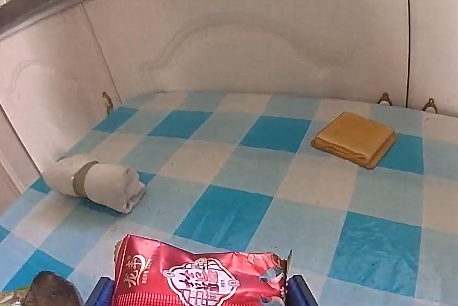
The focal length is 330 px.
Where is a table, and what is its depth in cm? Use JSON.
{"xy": [444, 274], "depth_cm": 15.8}
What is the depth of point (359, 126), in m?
0.269
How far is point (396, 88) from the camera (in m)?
0.291
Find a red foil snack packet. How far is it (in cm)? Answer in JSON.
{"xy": [203, 296], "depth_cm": 10.6}
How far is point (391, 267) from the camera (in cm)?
17.4
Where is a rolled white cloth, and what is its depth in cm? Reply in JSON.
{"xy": [101, 177], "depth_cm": 25.5}
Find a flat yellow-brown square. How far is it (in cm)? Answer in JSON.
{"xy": [355, 140], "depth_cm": 25.6}
